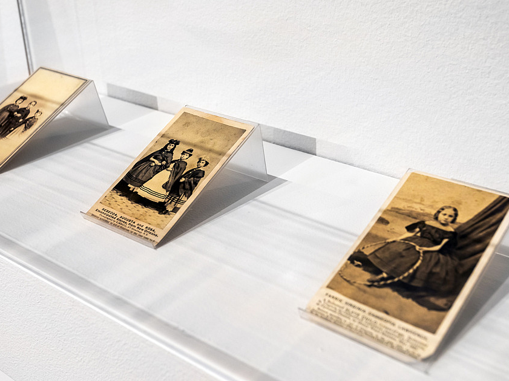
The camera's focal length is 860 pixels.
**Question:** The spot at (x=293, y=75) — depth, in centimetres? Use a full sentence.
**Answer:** The estimated depth of the spot at (x=293, y=75) from the camera is 53 cm.

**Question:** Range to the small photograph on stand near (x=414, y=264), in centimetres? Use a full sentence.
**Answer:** The small photograph on stand near (x=414, y=264) is at a depth of 39 cm.

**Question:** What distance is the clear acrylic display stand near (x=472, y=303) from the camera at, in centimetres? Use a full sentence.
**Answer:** Relative to the camera, the clear acrylic display stand near (x=472, y=303) sits at a depth of 40 cm.

